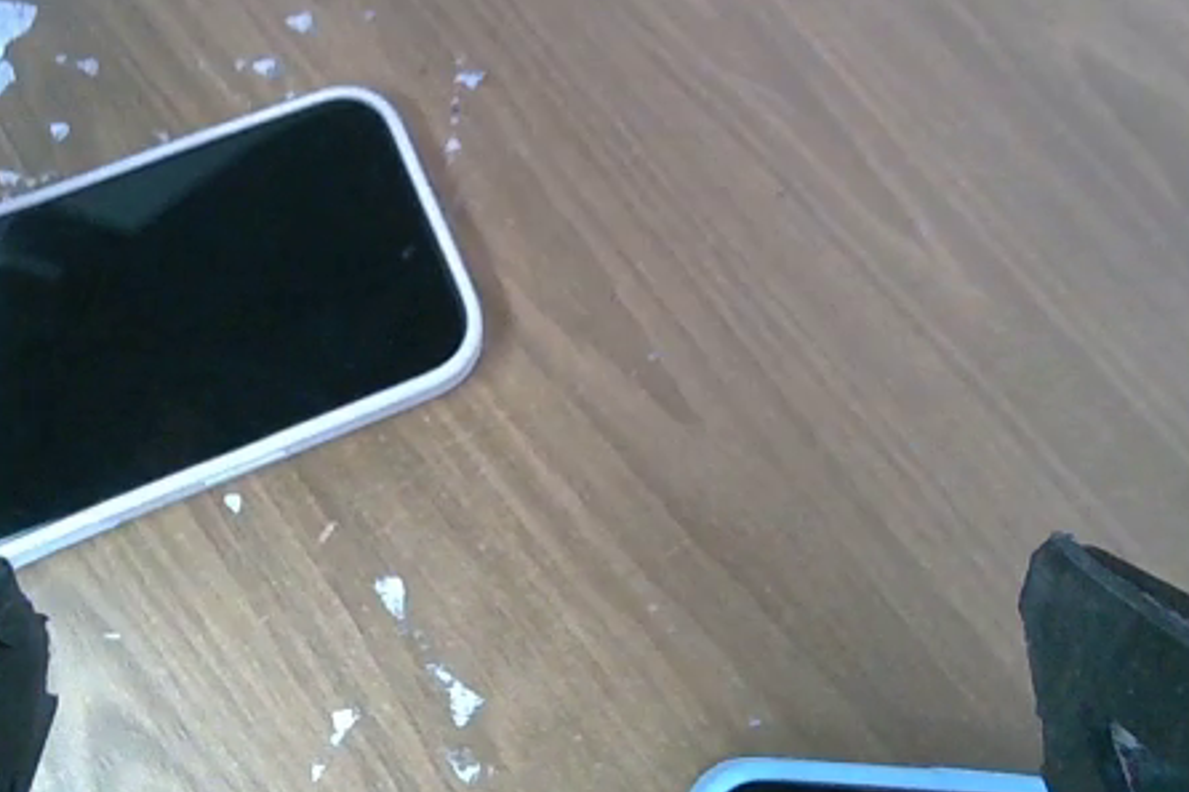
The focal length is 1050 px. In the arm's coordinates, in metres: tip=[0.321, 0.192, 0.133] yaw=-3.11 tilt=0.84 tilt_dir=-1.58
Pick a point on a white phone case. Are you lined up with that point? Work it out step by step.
White phone case: pixel (30, 545)
Spot straight below the gripper: (509, 645)
Gap right in the picture ≈ -0.095 m
Gap up in the picture ≈ 0.019 m
Picture right, in the arm's axes = (cos(yaw), sin(yaw)) = (cos(-3.11), sin(-3.11)) = (-1.000, -0.032)
Picture up, in the arm's axes = (-sin(yaw), cos(yaw)) = (0.032, -1.000)
Move = gap right · picture right + gap up · picture up = -0.095 · (-1.000, -0.032) + 0.019 · (0.032, -1.000) = (0.096, -0.016) m
Goal = tip + move = (0.321, 0.192) + (0.096, -0.016) = (0.417, 0.176) m
Distance to move = √(0.096² + (-0.016)²) = 0.097 m
Lined up (within 0.02 m)? 0.097 ≥ 0.02, so no
